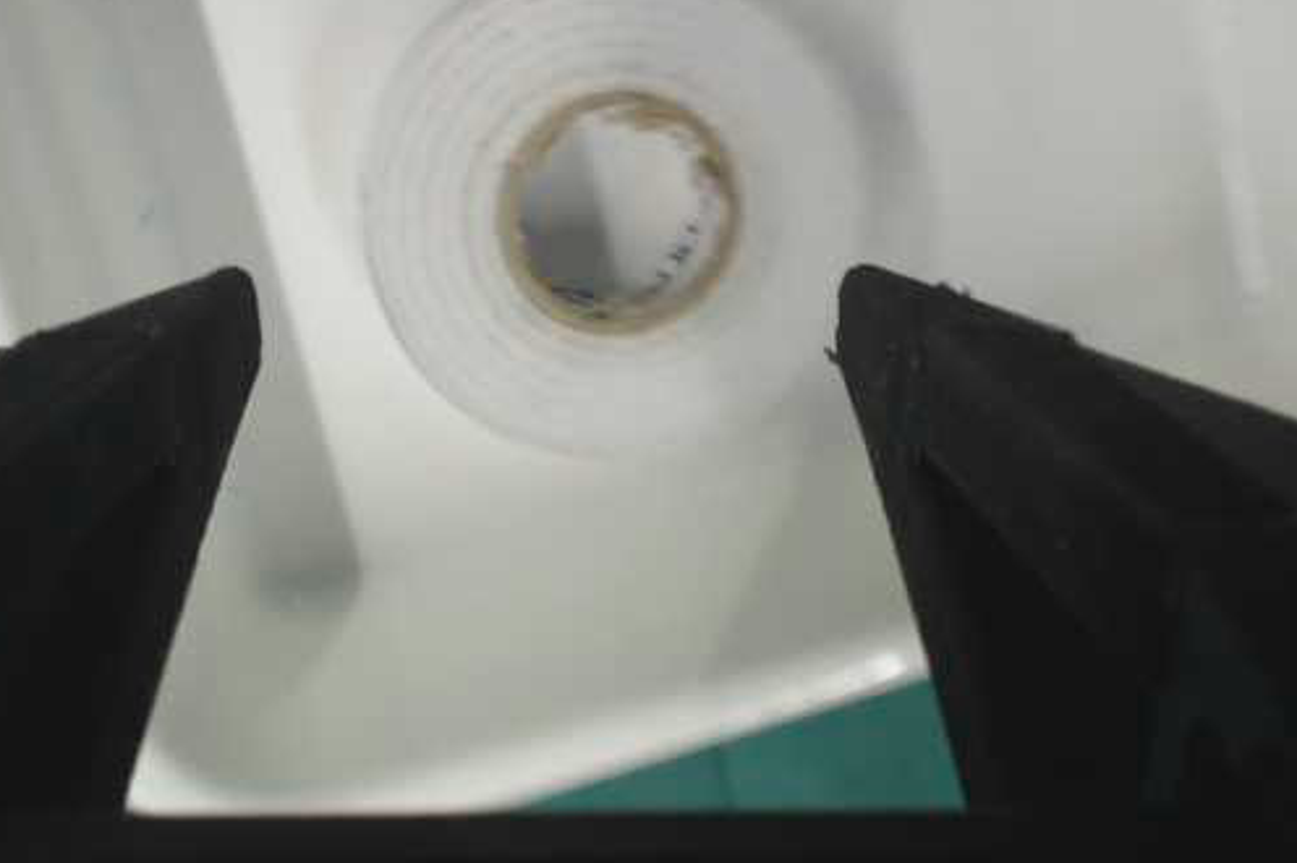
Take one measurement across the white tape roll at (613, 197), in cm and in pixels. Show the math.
Actual size ≈ 7.3 cm
Edges: (366, 241), (860, 167)
Apparent size = sqrt((860 - 366)^2 + (241 - 167)^2) = 500 px
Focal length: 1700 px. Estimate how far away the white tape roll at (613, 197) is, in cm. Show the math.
Depth = focal length * actual size / apparent size = 1700 * 7.3 / 500 = 24.8 cm
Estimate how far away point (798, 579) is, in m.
0.257
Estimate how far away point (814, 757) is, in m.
0.284
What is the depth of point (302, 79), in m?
0.254
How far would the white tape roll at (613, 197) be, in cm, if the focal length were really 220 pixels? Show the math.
Depth = focal length * actual size / apparent size = 220 * 7.3 / 500 = 3.2 cm
